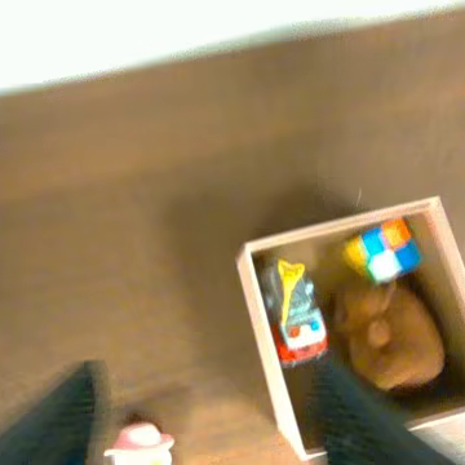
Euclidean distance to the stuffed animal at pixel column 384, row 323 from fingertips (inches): 13.9
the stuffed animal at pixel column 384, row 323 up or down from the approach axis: down
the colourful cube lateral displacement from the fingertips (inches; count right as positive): +7.0
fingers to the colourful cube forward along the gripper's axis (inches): 12.2
